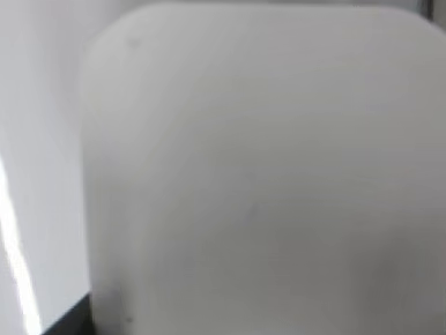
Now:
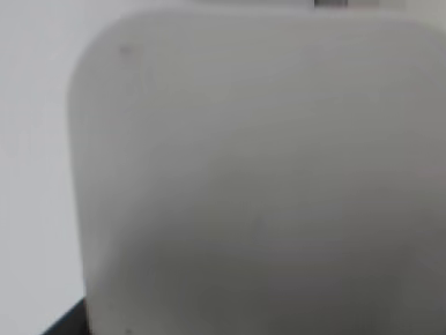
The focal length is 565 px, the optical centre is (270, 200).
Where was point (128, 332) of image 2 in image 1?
moved
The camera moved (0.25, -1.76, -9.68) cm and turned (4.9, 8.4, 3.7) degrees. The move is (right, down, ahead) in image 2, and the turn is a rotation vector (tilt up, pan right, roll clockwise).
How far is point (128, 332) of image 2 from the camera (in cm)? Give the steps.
Same point in image 1: it moved, so can't triangulate
Estimated depth ≈ 9.5 cm
